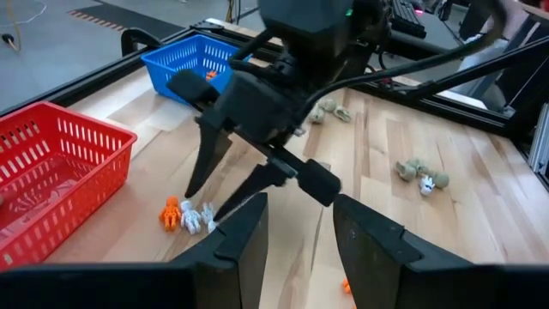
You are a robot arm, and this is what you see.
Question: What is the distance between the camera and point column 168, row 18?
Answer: 307.3 centimetres

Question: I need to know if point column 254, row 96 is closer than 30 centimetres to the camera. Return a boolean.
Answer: true

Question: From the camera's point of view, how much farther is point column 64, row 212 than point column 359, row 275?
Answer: 13.4 centimetres

